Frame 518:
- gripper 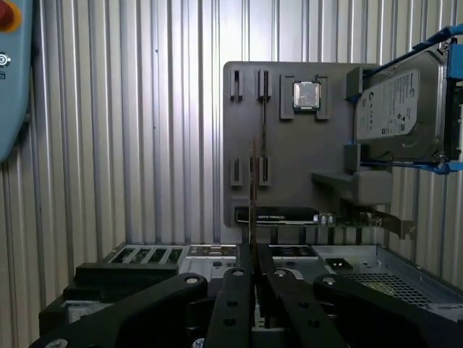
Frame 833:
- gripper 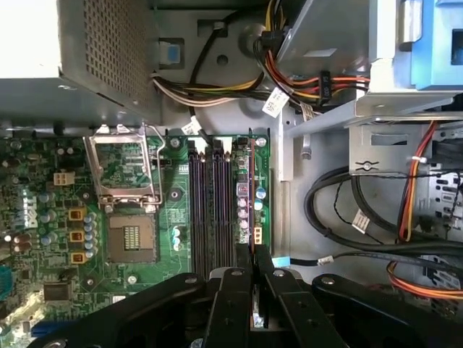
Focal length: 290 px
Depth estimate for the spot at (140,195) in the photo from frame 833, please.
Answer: Approximately 0.235 m.
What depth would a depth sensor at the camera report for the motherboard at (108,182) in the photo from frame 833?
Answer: I'd estimate 0.238 m.
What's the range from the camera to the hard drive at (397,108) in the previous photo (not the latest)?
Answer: Maybe 0.281 m.
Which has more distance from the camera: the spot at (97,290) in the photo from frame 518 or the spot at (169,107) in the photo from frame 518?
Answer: It would be the spot at (169,107) in the photo from frame 518.
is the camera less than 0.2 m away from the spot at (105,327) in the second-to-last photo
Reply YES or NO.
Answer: YES
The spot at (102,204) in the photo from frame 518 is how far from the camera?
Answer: Depth: 0.379 m.
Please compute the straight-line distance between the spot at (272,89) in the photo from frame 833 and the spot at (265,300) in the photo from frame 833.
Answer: Close to 0.179 m.
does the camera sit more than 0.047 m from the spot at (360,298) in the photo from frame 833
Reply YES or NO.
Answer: YES
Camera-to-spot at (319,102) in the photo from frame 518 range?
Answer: Approximately 0.360 m.
